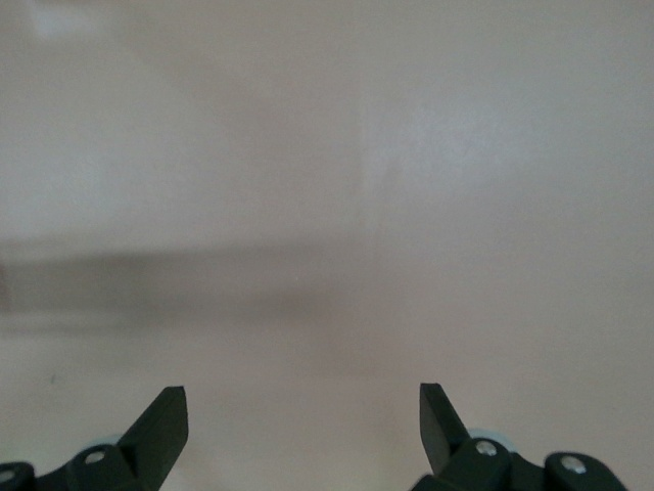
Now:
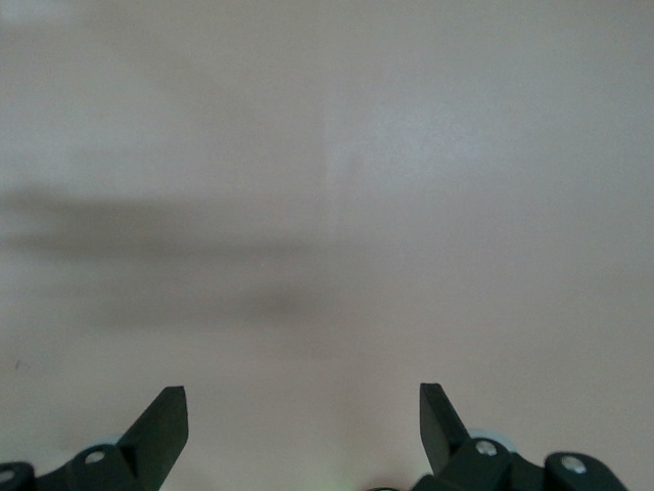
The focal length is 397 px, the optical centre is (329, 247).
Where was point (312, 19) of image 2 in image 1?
[347, 20]
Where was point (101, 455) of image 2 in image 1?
on the gripper
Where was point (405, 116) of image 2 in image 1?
[447, 118]
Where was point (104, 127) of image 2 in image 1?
[135, 138]
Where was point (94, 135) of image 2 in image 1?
[125, 147]
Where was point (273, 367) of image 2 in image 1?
[308, 385]
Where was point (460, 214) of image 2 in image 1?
[508, 222]
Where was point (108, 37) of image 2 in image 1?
[138, 47]
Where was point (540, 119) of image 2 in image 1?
[597, 117]
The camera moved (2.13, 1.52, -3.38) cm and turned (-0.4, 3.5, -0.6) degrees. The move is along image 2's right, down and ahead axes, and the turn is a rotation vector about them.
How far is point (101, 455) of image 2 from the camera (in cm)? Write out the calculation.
Same point in image 1: it moves with the camera, so can't triangulate
Depth ≈ 10.5 cm
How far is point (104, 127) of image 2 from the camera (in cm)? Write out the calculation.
Same point in image 1: (135, 138)
Lens distortion: small
Corrected for the turn = (135, 138) rotated by (0.4, -3.5, 0.6) degrees = (105, 129)
Shift in y = 129 - 127 = 2 px, too small to triangulate
Depth ≈ 65.4 cm
